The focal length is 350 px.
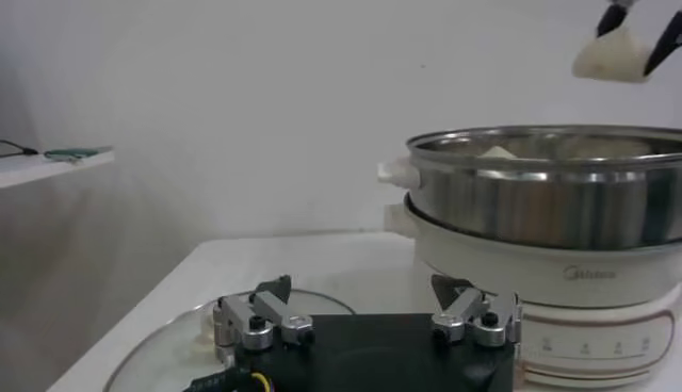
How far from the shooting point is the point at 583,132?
0.46m

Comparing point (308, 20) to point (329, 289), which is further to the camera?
point (308, 20)

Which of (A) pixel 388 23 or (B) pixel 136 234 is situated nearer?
(A) pixel 388 23

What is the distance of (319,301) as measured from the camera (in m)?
0.50

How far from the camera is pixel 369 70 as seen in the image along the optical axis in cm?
66.6

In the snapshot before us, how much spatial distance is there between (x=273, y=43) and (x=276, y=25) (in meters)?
0.03

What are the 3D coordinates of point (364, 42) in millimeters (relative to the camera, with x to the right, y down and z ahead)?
(44, -296, 651)

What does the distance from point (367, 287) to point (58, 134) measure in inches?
28.14

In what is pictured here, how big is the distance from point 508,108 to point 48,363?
4.170 feet

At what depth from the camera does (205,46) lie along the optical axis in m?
0.67

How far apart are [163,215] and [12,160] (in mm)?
269

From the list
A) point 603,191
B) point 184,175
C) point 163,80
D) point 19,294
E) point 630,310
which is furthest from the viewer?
point 19,294

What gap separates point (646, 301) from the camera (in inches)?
11.50

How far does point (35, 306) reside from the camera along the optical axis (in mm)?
861

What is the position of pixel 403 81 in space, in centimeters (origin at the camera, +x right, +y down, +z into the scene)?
(11.8, -22.9, 66.9)

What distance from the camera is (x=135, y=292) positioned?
839 mm

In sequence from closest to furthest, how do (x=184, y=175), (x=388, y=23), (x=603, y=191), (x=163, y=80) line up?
(x=603, y=191), (x=388, y=23), (x=163, y=80), (x=184, y=175)

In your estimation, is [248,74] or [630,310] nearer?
[630,310]

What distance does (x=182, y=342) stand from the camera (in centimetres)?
43.1

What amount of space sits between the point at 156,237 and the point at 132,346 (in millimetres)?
404

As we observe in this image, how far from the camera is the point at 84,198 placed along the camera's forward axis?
77.2 centimetres

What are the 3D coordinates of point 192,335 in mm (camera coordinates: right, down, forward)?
(-189, 169, 444)

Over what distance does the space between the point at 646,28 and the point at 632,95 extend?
113 millimetres
